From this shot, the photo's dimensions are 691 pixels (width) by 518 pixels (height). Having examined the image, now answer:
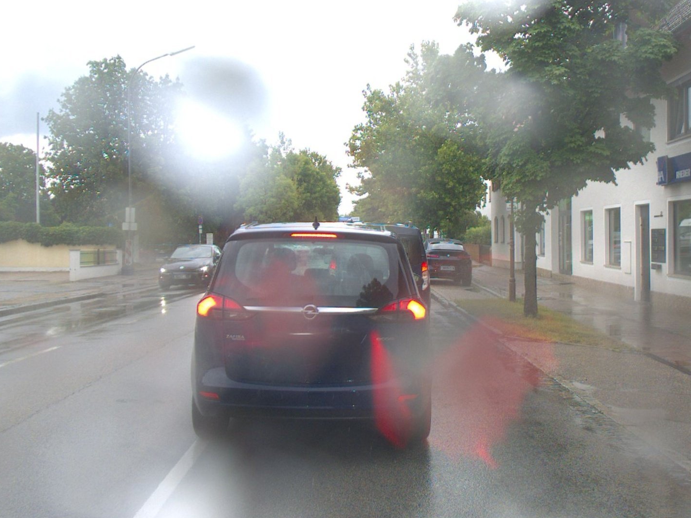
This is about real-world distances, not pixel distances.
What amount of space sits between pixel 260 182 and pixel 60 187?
70.0 feet

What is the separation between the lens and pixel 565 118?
1523 centimetres

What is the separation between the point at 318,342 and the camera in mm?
5329

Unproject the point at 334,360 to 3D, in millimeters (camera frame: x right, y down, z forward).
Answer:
(-72, 652, 5266)

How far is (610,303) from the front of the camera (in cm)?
1904

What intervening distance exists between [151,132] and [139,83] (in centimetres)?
274

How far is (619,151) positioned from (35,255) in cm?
2958

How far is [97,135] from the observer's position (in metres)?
42.0

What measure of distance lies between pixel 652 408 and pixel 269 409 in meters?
3.98

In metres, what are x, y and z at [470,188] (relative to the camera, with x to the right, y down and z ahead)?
(6.37, -3.42, 39.48)

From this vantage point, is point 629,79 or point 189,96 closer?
point 629,79

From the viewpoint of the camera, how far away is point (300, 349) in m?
5.30

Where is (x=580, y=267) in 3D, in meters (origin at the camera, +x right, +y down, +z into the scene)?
(7.88, 0.27, 25.92)

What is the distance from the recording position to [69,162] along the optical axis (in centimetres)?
4194

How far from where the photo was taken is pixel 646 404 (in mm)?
7318

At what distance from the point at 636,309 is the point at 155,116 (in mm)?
33364

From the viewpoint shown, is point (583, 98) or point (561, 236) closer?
point (583, 98)

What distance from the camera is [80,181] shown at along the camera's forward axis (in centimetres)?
4413

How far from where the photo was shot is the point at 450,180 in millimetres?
38883

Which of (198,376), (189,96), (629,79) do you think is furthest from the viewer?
(189,96)

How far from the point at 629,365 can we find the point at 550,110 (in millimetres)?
7000

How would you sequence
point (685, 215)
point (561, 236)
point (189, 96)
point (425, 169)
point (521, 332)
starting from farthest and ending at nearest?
point (189, 96), point (425, 169), point (561, 236), point (685, 215), point (521, 332)

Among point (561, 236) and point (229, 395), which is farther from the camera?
point (561, 236)
